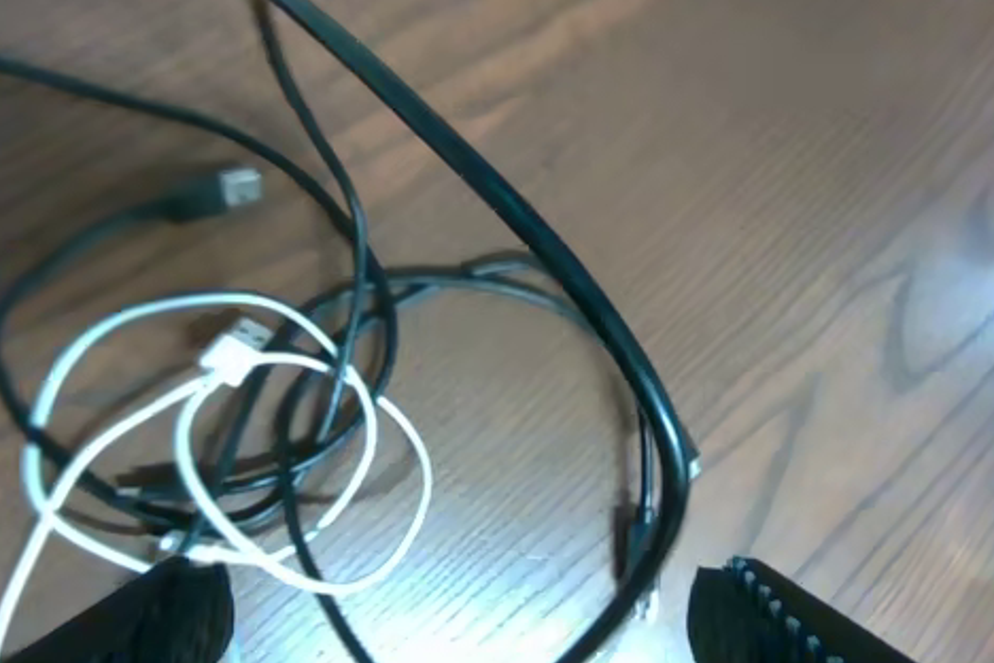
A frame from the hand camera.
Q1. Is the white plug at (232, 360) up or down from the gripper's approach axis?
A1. down

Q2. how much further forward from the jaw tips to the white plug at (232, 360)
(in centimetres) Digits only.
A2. 13.5

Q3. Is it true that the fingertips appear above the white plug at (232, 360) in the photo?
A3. no

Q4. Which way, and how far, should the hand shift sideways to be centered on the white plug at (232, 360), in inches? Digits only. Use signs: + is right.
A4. -3.0

